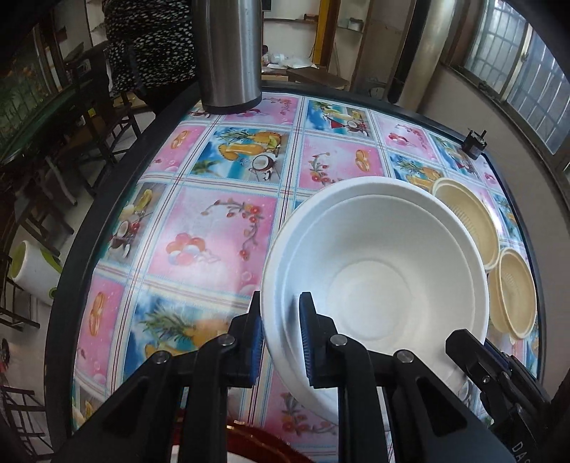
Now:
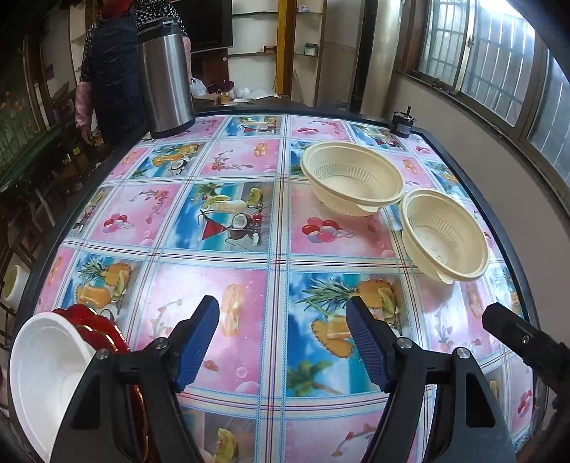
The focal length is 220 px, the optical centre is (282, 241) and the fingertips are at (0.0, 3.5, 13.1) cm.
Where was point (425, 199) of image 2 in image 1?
[506, 256]
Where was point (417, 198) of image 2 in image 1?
[503, 257]
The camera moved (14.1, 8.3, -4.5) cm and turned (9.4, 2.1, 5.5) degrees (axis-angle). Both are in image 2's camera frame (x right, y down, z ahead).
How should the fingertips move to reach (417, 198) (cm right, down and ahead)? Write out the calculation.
Same point in image 1: (503, 257)
Lens distortion: too large to triangulate
Depth by eye ≈ 25.2 cm
Right of the camera ≈ 18.1 cm
Down from the camera ≈ -5.7 cm
From the fingertips = (right, down, depth) - fingertips = (18.1, -5.7, 25.2) - (0.0, 3.5, 13.1) = (18.1, -9.2, 12.1) cm
Between the fingers? no
